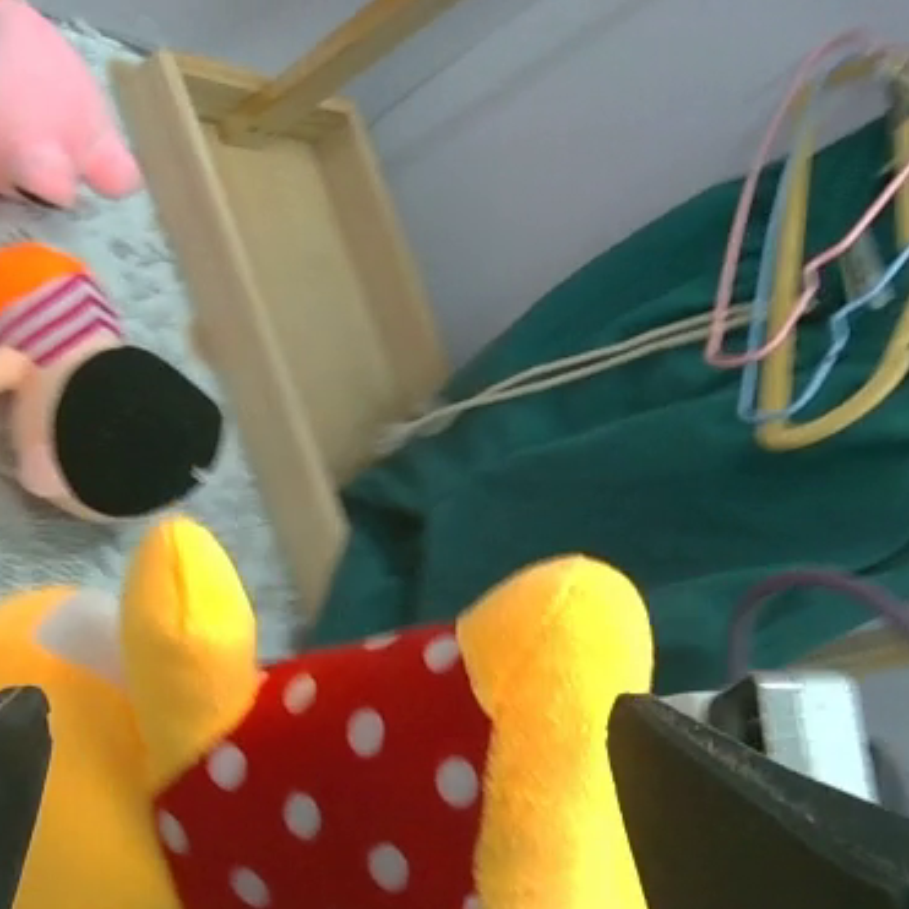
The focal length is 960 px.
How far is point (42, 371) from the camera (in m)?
0.510
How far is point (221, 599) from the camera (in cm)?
18.5
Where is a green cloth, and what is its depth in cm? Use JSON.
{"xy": [635, 469], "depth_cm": 54.2}
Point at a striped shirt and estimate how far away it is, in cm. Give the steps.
Pixel: (57, 317)
Opposite edges: (35, 291), (58, 358)
Apparent size = √((58 − 35)² + (358 − 291)²) = 71 px
Real size ≈ 3.6 cm
Distance from the camera = focal length × real size / apparent size = 960 × 3.6 / 71 = 48.7 cm
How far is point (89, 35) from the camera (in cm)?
69.1
